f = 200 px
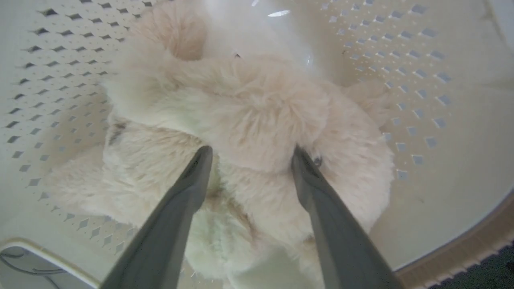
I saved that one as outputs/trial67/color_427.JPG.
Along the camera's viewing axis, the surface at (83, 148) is 18.4 centimeters out.
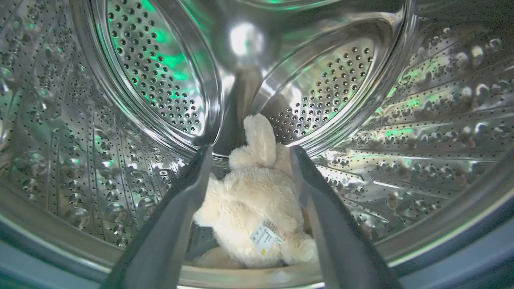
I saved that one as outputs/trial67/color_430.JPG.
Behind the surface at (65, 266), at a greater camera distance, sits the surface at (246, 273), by 4.4 centimeters.
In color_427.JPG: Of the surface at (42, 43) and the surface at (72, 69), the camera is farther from the surface at (72, 69).
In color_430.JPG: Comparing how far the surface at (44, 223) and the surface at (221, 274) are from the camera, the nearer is the surface at (44, 223).
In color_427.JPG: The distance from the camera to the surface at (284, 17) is 17.3 centimeters.
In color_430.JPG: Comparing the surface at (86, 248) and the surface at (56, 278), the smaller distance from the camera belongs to the surface at (56, 278).
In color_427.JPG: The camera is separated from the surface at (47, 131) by 15.6 centimeters.
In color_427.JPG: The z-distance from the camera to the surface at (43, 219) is 15.2 centimeters.
